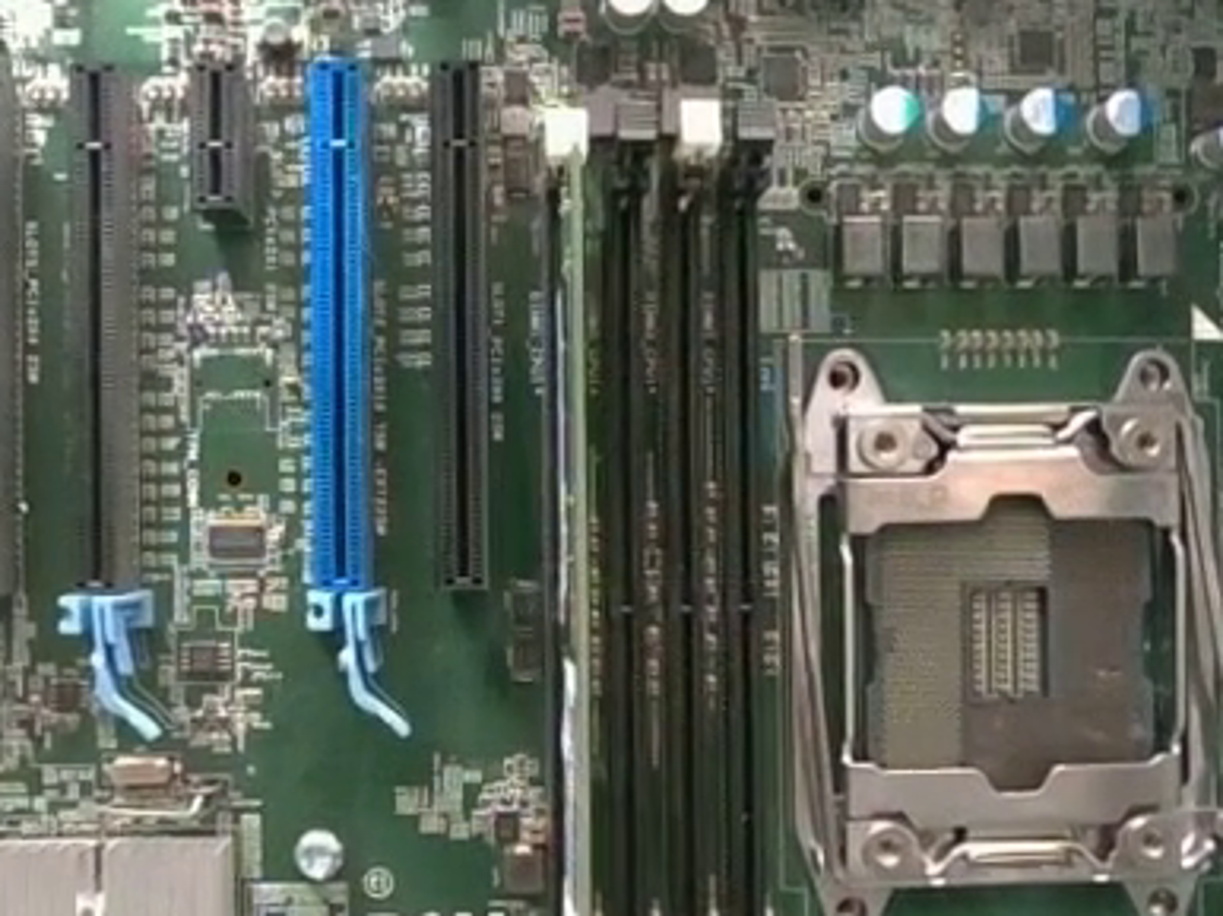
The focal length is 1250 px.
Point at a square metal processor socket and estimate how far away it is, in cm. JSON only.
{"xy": [1005, 616], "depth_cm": 22.0}
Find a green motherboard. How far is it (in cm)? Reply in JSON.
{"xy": [315, 711], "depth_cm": 21.9}
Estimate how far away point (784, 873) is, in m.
0.221
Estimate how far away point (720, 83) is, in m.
0.223
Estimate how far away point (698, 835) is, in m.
0.218
